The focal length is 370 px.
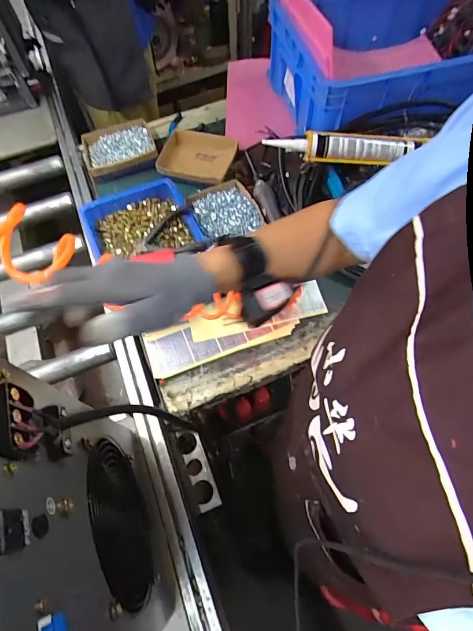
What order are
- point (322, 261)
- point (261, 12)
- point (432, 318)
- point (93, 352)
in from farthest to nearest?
point (261, 12) → point (93, 352) → point (322, 261) → point (432, 318)

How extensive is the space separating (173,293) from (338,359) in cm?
15.3

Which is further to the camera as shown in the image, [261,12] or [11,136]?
[261,12]

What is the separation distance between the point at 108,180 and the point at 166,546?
811mm

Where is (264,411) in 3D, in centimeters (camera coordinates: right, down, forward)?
(7.8, 26.8, 103.2)

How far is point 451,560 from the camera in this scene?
190mm

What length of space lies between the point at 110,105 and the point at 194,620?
1.342 metres

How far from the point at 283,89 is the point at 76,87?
2.120 feet

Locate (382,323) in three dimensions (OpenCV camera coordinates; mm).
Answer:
(108, 6, 272)

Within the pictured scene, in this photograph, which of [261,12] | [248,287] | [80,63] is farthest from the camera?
[261,12]

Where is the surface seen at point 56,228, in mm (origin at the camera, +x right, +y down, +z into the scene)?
(-500, -241, 1027)

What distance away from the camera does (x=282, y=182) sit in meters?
0.847

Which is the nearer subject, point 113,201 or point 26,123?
point 113,201

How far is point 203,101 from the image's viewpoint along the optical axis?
183.1cm

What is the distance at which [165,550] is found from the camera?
57.5cm

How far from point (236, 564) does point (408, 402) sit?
131.9 centimetres

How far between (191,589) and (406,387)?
52.8cm

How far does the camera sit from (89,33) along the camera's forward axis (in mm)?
972

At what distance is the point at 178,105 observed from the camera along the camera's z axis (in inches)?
71.14

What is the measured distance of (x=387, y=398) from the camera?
24.2cm

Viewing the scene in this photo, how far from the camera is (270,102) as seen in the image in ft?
3.576

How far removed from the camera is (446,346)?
0.208 meters

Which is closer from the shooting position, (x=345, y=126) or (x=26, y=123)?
(x=345, y=126)
